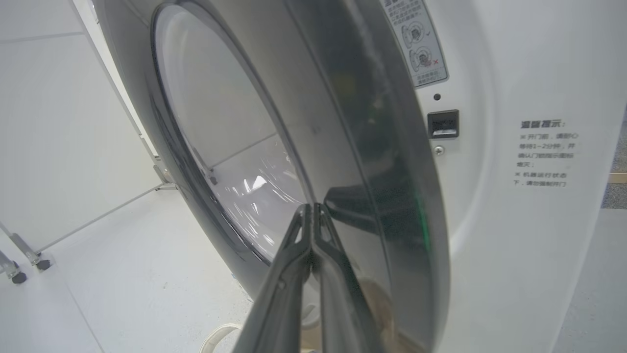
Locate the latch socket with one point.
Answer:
(443,124)

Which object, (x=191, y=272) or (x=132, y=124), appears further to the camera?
(x=132, y=124)

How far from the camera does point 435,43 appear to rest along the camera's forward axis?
161 mm

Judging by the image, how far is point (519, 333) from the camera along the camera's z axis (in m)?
0.219

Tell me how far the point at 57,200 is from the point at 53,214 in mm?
100

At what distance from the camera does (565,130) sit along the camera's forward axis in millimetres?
133

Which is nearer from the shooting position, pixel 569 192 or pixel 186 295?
pixel 569 192

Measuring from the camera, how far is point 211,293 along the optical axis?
808mm

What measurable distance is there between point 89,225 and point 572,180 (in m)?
2.527

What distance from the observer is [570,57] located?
118 millimetres

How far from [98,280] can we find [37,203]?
951 millimetres

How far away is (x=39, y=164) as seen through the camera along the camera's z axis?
1.500 m

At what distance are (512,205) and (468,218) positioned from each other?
33 mm

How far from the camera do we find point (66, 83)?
1.595m

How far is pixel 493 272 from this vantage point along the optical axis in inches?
8.05

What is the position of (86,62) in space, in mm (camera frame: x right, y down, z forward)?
(-1613, -816, 1683)

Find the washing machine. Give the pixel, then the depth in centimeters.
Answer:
(515,221), 17.3 centimeters

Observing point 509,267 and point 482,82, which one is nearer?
point 482,82

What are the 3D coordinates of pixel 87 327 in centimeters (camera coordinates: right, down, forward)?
(-78.3, 53.1, 81.3)
